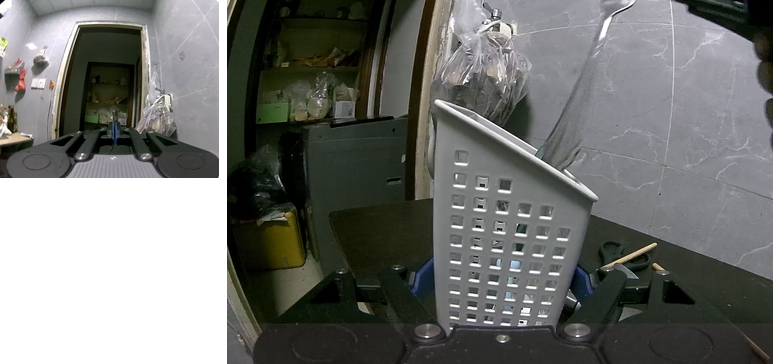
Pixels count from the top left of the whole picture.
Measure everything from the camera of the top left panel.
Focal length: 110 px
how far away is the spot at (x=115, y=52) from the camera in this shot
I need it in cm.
Roughly 213.3 cm.

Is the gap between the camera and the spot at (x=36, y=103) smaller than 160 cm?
Yes.

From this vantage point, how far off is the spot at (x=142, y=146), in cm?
Roughly 6.2 cm.

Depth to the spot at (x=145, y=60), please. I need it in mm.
Roughly 896 mm.

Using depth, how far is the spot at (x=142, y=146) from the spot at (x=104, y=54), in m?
Roughly 2.283 m.

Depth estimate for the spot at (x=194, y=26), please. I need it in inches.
Roughly 13.8 in.

